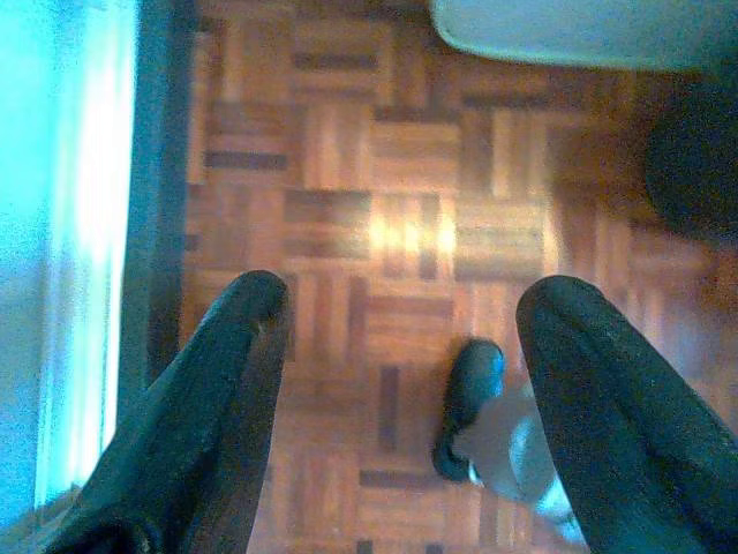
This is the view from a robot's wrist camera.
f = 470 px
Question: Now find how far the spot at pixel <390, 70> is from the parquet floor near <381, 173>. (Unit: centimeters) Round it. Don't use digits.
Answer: Fifteen centimetres

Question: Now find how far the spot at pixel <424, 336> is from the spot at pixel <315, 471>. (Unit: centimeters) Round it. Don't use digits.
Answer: Twenty-four centimetres

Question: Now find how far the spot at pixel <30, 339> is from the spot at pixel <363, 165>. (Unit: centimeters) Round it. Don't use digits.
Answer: Forty-five centimetres

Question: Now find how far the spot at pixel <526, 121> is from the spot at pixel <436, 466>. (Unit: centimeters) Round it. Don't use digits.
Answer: Fifty centimetres

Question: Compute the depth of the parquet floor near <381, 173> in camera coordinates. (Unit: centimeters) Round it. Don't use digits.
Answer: Sixty-seven centimetres

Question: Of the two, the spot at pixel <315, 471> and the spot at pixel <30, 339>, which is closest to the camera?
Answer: The spot at pixel <30, 339>

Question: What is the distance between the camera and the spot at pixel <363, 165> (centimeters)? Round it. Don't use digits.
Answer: Sixty-seven centimetres

